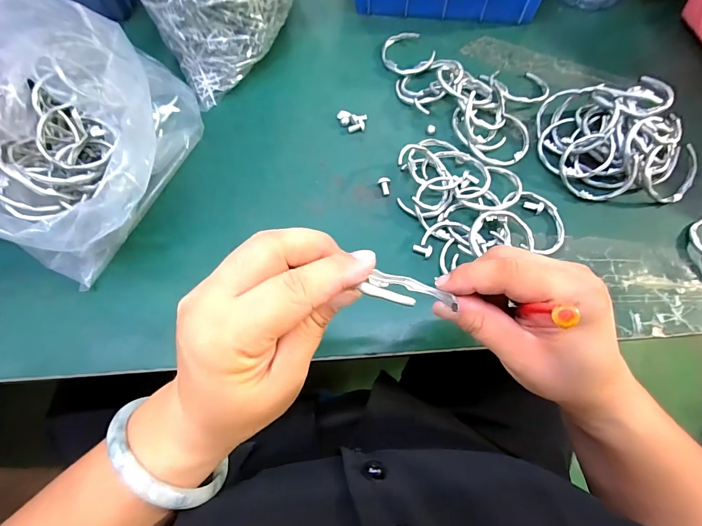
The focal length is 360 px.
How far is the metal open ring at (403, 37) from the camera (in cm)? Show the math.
Edges: (381, 54), (435, 54)
Physical size ≈ 6.4 cm
Size in pixels = 435 - 381 = 54 px
Distance from the camera = focal length * physical size / size in pixels = 360 * 6.4 / 54 = 42.7 cm
